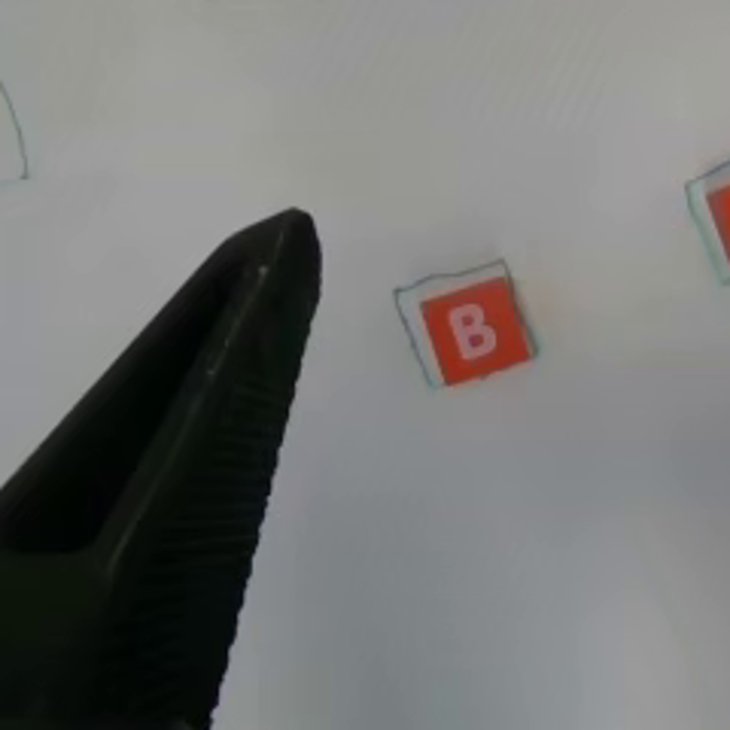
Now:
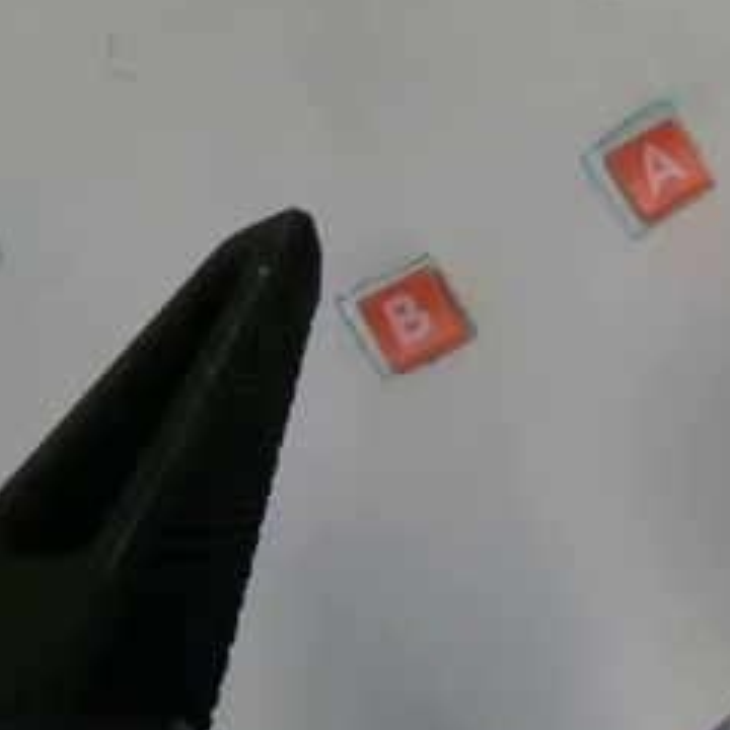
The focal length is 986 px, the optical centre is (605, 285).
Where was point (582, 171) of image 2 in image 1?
[681, 202]
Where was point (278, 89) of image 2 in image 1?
[372, 44]
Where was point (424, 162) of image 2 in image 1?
[517, 157]
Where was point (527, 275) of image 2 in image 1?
[604, 301]
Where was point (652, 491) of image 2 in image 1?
[688, 549]
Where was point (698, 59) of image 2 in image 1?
out of view
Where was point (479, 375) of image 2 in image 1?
[533, 399]
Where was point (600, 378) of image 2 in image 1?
[659, 424]
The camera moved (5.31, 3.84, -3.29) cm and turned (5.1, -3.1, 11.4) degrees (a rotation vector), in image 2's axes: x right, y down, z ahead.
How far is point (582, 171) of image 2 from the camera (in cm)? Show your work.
In image 1: (681, 202)
Lens distortion: small
With the camera's turn undone = (681, 202) rotated by (-5.1, 3.1, -11.4) degrees = (725, 271)
Parallax in x = 725 − 582 = 143 px
Pixels from centre = 725 − 605 = 120 px
Depth = (focal length × move right − pixels from centre × move ahead) ÷ parallax = (986 × 5.31 − 120 × (-3.29)) ÷ 143 = (5235.66 − (-394.8)) ÷ 143 = 5630.46 ÷ 143 = 39.4 cm
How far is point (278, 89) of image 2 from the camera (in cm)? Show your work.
In image 1: (372, 44)
Lens distortion: small
With the camera's turn undone = (372, 44) rotated by (-5.1, 3.1, -11.4) degrees = (397, 181)
Parallax in x = 397 − 278 = 119 px
Pixels from centre = 397 − 605 = -208 px
Depth = (focal length × move right − pixels from centre × move ahead) ÷ parallax = (986 × 5.31 − (-208) × (-3.29)) ÷ 119 = (5235.66 − 684.32) ÷ 119 = 4551.34 ÷ 119 = 38.2 cm
